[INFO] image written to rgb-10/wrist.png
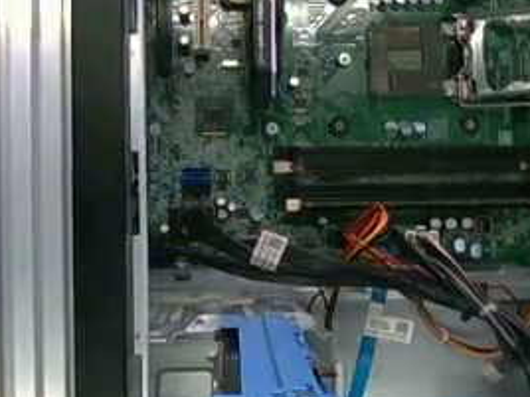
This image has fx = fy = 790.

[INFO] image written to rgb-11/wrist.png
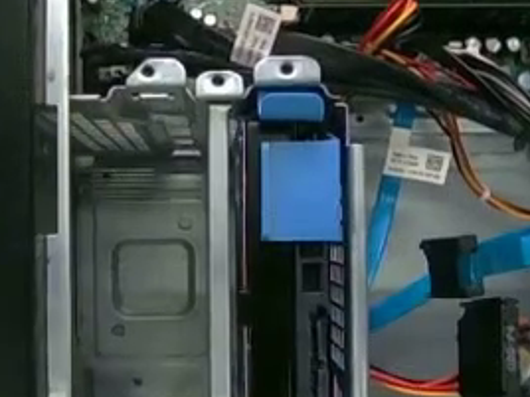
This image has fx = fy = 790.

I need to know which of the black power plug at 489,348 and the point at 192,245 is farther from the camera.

the point at 192,245

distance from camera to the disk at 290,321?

209 mm

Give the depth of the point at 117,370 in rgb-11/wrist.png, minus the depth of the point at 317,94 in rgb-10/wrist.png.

-101 mm

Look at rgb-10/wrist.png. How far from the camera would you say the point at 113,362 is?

285 mm

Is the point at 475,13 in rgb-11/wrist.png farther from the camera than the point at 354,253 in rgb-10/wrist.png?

nope

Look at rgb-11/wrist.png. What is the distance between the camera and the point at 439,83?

294 mm

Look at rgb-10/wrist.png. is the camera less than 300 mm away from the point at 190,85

nope

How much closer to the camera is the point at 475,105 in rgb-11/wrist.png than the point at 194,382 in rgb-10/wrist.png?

162 mm

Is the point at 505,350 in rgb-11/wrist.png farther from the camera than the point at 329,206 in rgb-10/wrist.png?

nope

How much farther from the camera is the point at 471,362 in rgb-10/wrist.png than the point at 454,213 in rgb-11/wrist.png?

101 mm

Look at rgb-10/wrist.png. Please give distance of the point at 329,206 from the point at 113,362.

185 mm

